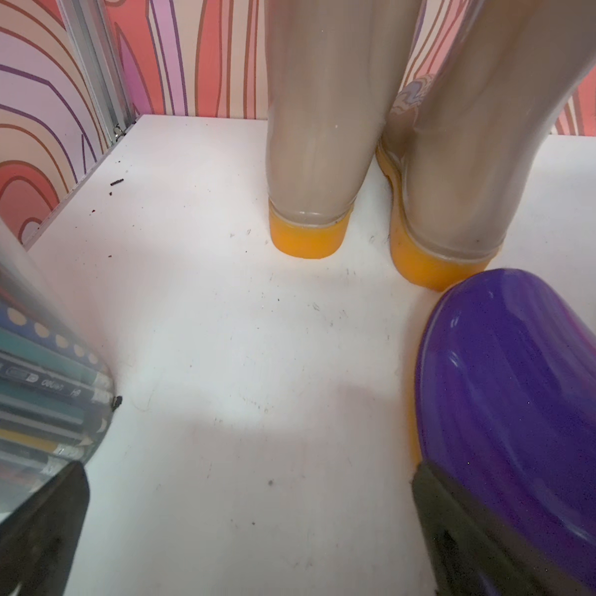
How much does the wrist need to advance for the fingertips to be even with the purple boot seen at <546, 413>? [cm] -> 2.8 cm.
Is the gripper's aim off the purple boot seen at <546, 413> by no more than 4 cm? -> No.
